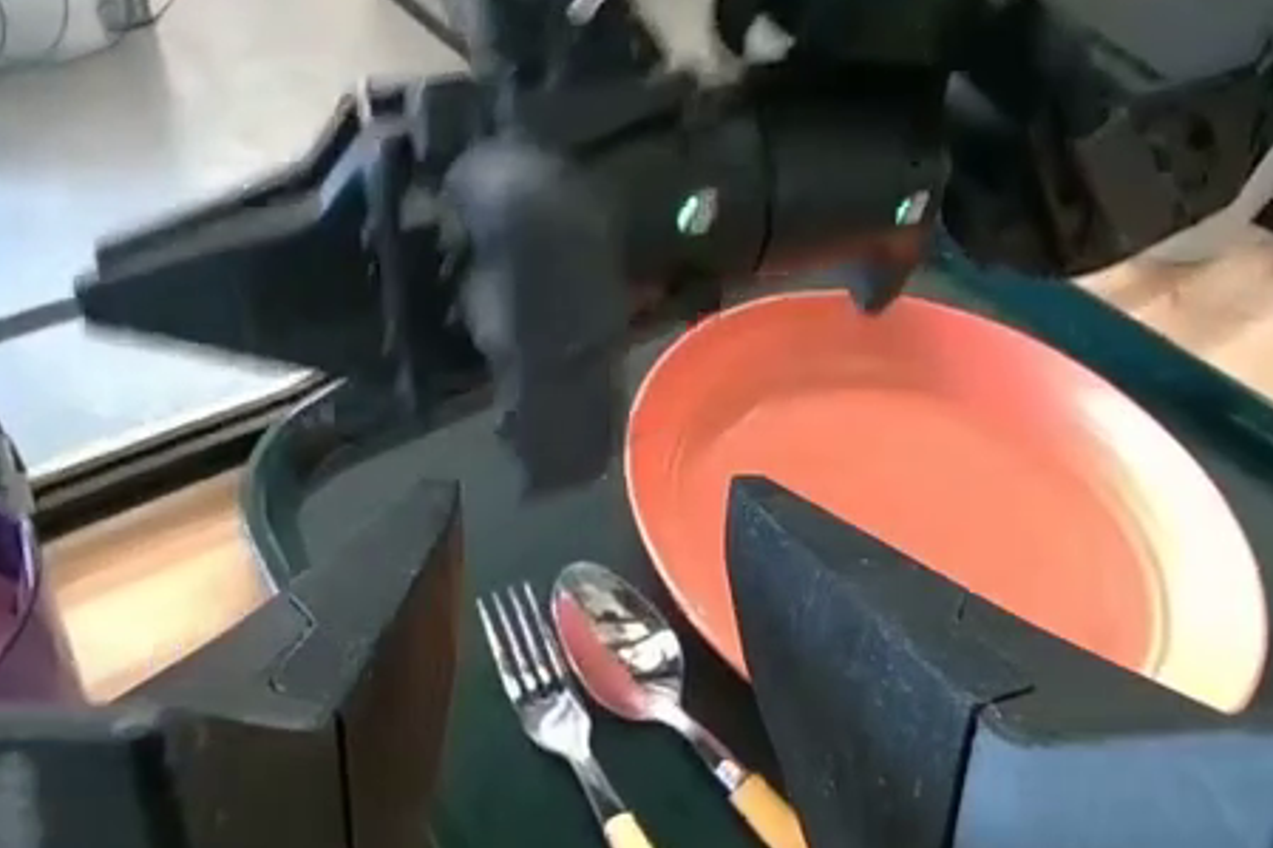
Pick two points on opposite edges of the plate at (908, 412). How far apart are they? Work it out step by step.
True size ≈ 24.6 cm
Edges: (626, 470), (1231, 517)
Size in the image = √((1231 − 626)² + (517 − 470)²) = 607 px
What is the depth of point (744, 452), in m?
0.43
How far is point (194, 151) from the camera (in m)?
2.36
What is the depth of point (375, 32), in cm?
294.9
